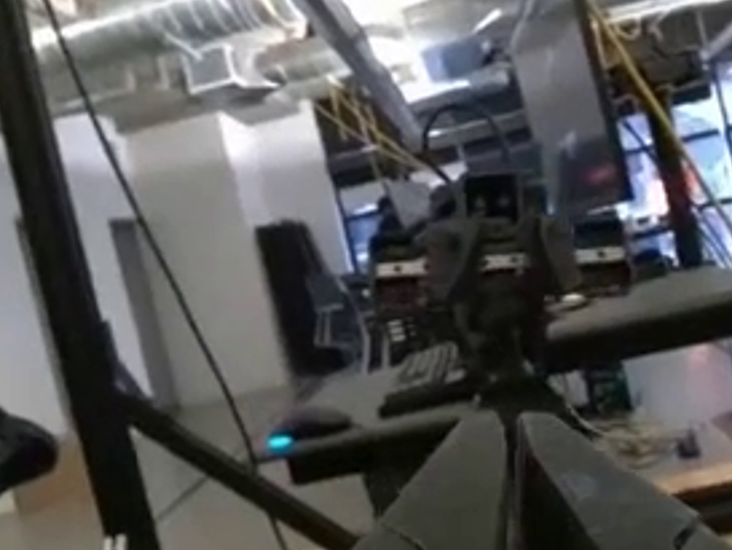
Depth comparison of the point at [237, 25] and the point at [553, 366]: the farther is the point at [237, 25].
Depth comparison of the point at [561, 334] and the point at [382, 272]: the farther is the point at [561, 334].
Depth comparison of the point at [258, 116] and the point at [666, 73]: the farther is the point at [258, 116].
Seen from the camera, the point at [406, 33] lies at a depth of 17.7 feet.
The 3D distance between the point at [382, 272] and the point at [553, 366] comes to 1.9 feet.
